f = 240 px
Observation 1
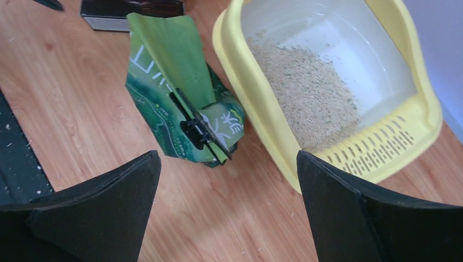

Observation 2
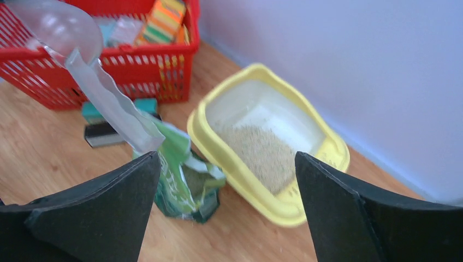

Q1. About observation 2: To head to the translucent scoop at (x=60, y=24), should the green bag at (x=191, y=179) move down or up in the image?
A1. Up

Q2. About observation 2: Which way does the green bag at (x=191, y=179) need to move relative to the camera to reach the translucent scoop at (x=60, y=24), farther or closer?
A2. Closer

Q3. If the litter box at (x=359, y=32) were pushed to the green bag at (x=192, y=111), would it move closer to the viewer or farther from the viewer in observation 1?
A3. Closer

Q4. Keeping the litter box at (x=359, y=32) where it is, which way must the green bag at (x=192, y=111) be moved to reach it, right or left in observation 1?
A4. Right

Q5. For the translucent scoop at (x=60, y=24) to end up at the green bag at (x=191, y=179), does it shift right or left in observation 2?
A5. Right

